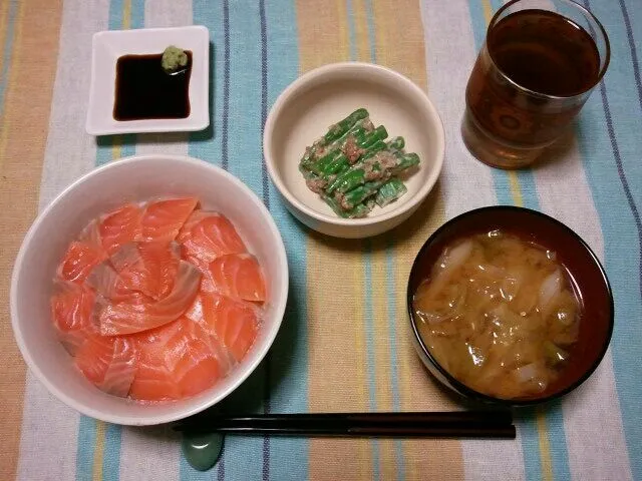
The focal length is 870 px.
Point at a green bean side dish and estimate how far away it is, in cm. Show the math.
Position in the image: (356, 165)
Opposite edges: (300, 170), (418, 160)
Apparent size = sqrt((418 - 300)^2 + (170 - 160)^2) = 118 px
Real size: about 7.6 cm
Distance from the camera = focal length * real size / apparent size = 870 * 7.6 / 118 = 56.0 cm
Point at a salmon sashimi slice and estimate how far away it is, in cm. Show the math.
Position in the image: (153, 310)
Opposite edges: (100, 332), (200, 282)
Apparent size = sqrt((200 - 100)^2 + (332 - 282)^2) = 112 px
Real size: about 6.2 cm
Distance from the camera = focal length * real size / apparent size = 870 * 6.2 / 112 = 48.2 cm
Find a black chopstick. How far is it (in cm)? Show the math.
Position in the image: (360, 423)
Opposite edges: (174, 426), (514, 426)
Apparent size = 514 - 174 = 340 px
Real size: about 20.3 cm
Distance from the camera = focal length * real size / apparent size = 870 * 20.3 / 340 = 51.9 cm
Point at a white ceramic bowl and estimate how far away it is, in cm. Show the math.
Position in the image: (100, 201)
Opposite edges: (28, 366), (245, 185)
Apparent size = sqrt((245 - 28)^2 + (366 - 185)^2) = 283 px
Real size: about 15.8 cm
Distance from the camera = focal length * real size / apparent size = 870 * 15.8 / 283 = 48.6 cm
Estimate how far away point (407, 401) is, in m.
0.54
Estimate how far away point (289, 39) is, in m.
0.63
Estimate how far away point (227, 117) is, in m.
0.60
